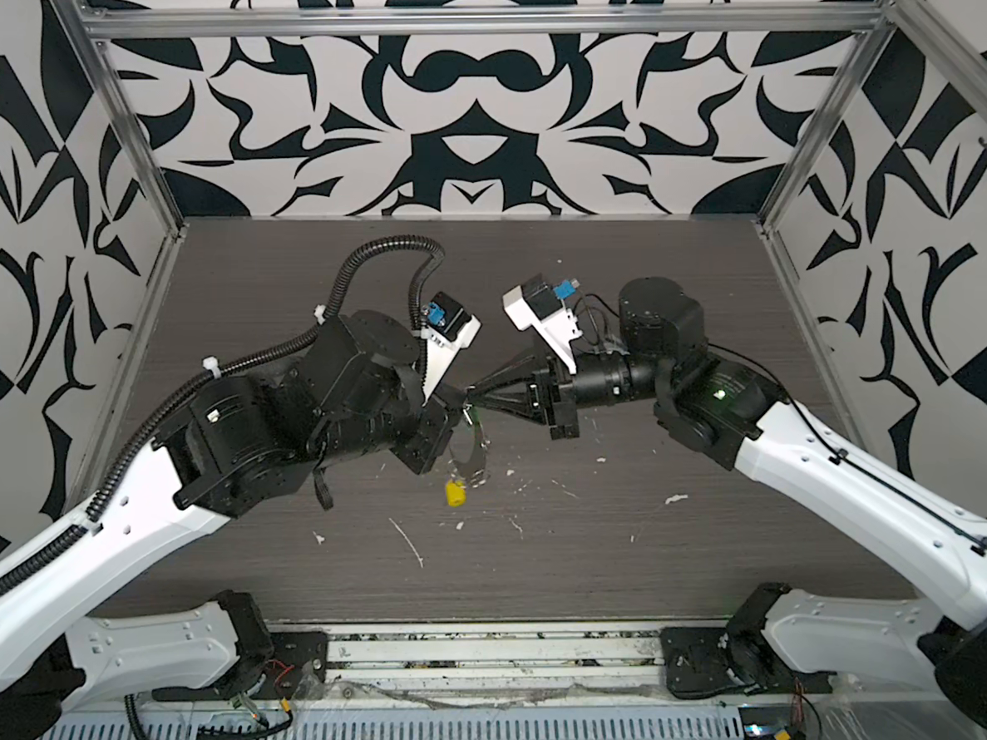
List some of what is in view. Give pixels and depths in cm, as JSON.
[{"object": "white slotted cable duct", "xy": [700, 722], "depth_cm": 71.8}]
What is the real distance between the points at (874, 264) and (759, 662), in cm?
64.2
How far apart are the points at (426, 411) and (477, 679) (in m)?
0.419
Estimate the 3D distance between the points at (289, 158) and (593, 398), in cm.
79.3
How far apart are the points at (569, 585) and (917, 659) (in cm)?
40.3
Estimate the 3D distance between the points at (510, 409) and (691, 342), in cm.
18.2
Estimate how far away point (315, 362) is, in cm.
43.6
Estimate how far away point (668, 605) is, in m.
0.799
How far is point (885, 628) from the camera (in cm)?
52.1
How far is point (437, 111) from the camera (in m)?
1.096
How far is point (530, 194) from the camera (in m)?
1.241
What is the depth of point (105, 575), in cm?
40.9
